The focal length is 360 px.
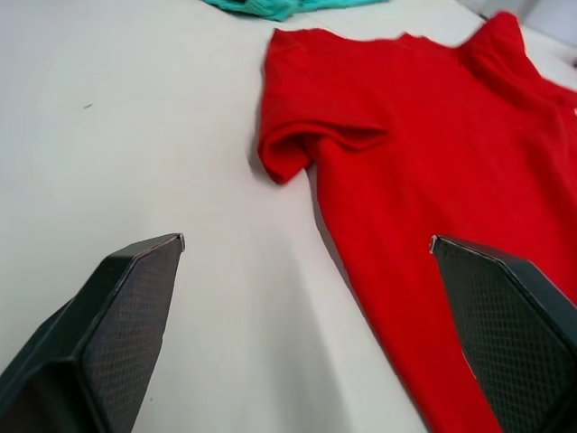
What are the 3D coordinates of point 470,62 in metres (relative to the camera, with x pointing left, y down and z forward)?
(-0.199, -0.168, 0.381)

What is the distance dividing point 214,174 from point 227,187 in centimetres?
1.1

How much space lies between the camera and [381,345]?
0.474 feet

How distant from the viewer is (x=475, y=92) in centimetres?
34.5

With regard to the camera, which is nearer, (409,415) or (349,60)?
(409,415)

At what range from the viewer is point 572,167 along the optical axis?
26.9 cm

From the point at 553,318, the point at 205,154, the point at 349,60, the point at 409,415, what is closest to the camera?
the point at 553,318

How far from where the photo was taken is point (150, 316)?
7.8cm

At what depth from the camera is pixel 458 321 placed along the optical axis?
0.088 m

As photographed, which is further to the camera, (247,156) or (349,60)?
(349,60)

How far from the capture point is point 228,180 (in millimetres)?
183

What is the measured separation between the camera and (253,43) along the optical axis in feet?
1.025

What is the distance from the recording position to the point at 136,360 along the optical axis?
0.071 meters

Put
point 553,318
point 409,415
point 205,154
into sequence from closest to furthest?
point 553,318 < point 409,415 < point 205,154

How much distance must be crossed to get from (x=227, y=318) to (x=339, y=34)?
0.329 meters

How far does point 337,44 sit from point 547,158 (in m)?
0.209

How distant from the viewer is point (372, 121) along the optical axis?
241 mm

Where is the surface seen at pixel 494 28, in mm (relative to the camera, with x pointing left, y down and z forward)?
(-225, -205, 379)

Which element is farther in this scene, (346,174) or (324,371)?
(346,174)

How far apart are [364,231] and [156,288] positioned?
0.123m

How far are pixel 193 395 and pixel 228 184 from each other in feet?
0.324

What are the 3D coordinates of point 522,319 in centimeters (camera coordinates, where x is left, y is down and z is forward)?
(-4.3, 1.9, 6.4)
